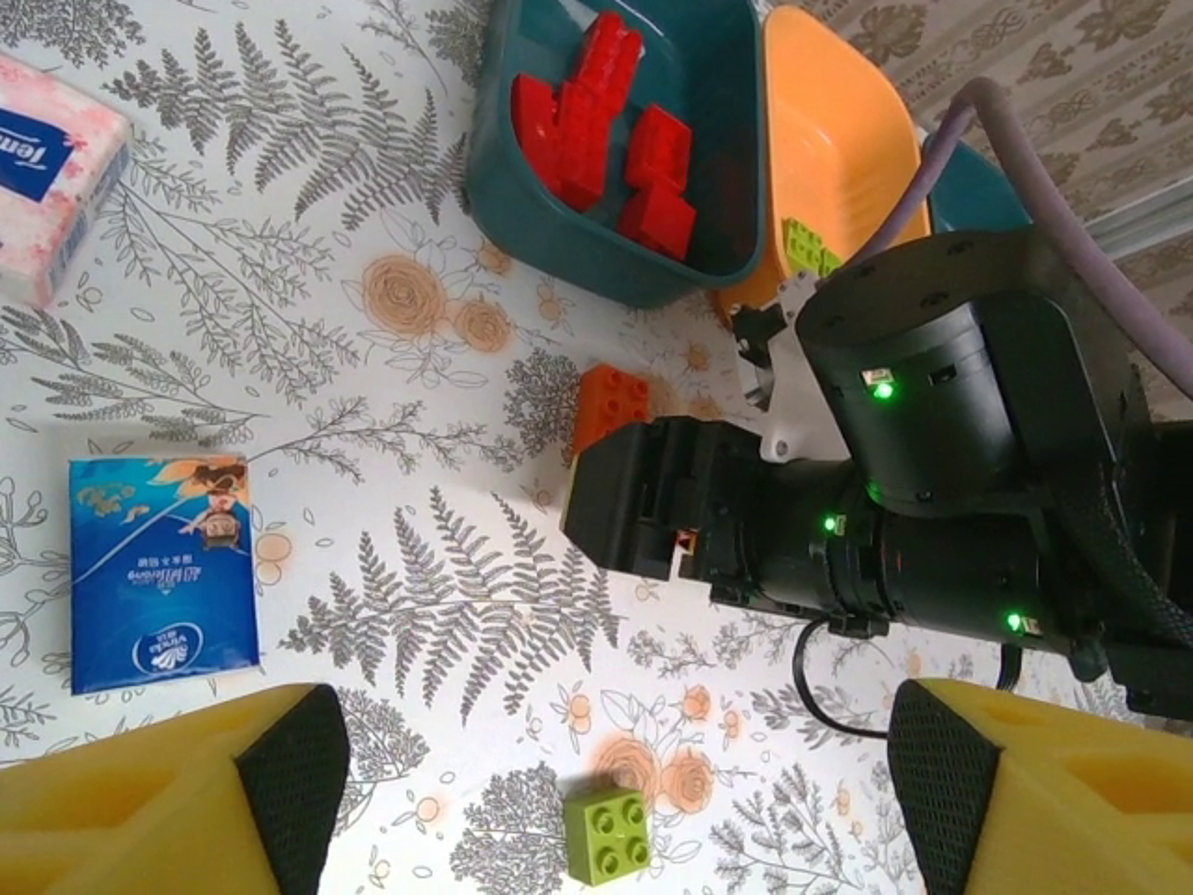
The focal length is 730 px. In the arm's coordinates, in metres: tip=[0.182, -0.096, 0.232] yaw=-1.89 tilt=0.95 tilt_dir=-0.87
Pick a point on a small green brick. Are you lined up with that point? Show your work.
Small green brick: pixel (603, 821)
Going straight down, the gripper lands at: (259, 696)
Offset right in the picture ≈ 0.141 m
Offset up in the picture ≈ -0.053 m
Picture right, in the arm's axes = (cos(yaw), sin(yaw)) = (cos(-1.89), sin(-1.89)) = (-0.314, -0.949)
Picture up, in the arm's axes = (-sin(yaw), cos(yaw)) = (0.949, -0.314)
Move = offset right · picture right + offset up · picture up = 0.141 · (-0.314, -0.949) + (-0.053) · (0.949, -0.314) = (-0.095, -0.117) m
New position = tip + move = (0.182, -0.096) + (-0.095, -0.117) = (0.087, -0.213) m
Length of the move = √((-0.095)² + (-0.117)²) = 0.151 m
Lined up (within 0.02 m)? 0.151 ≥ 0.02, so no
